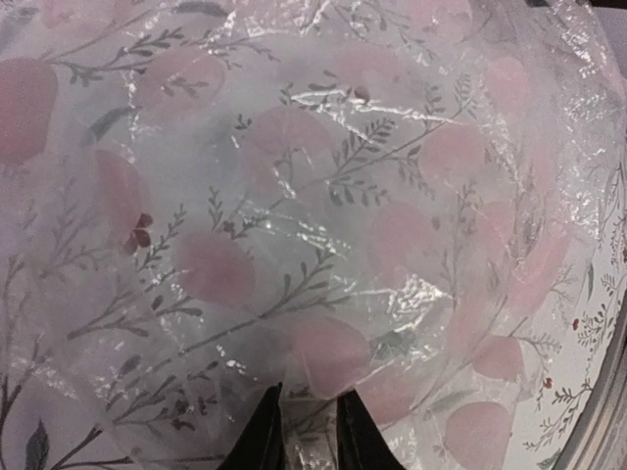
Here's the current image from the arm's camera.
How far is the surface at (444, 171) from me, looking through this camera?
5.3in
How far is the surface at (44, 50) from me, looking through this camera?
3.5in
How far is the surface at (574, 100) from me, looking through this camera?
8.3in
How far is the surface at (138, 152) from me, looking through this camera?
3.8in
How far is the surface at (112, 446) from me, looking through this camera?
3.0in
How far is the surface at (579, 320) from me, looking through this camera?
6.1in
